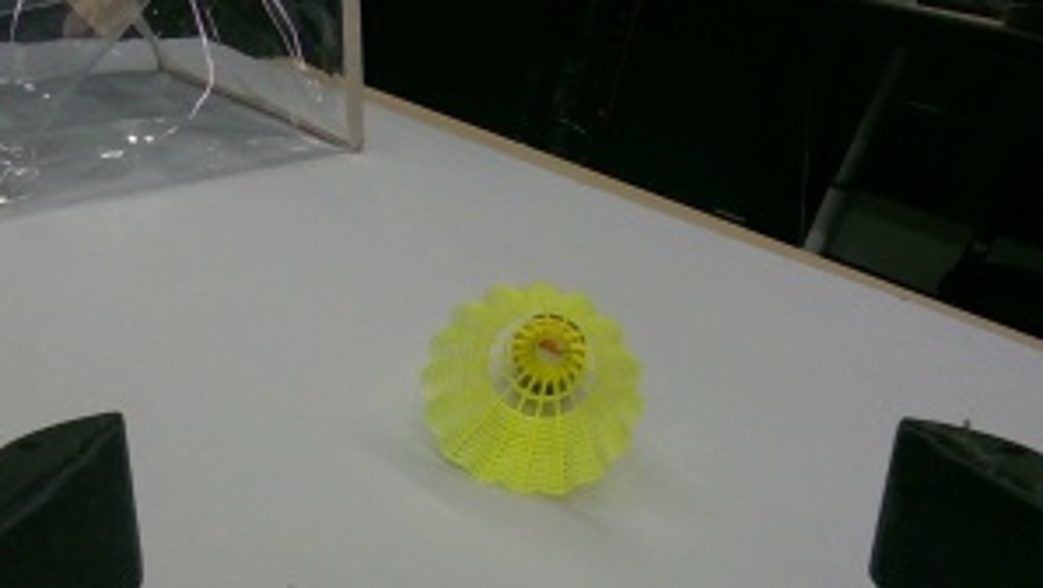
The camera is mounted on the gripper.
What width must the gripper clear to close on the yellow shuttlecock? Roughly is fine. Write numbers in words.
Six centimetres
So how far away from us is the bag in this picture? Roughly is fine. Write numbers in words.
Forty centimetres
